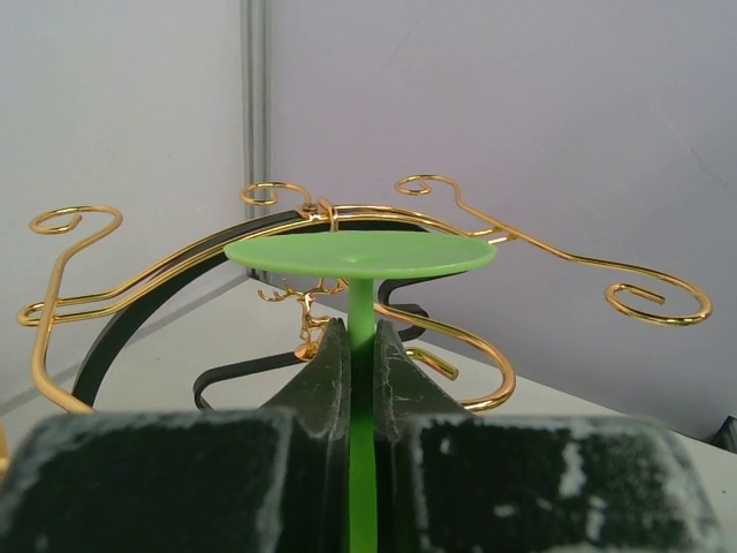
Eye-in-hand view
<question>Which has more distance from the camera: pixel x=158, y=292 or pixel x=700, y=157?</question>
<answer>pixel x=700, y=157</answer>
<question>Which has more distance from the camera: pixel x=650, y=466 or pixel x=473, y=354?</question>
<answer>pixel x=473, y=354</answer>
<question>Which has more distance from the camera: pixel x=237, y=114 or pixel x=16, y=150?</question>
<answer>pixel x=237, y=114</answer>
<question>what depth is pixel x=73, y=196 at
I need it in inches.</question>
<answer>~18.9 in</answer>
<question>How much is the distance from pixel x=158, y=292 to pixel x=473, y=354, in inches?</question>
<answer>~20.9 in</answer>
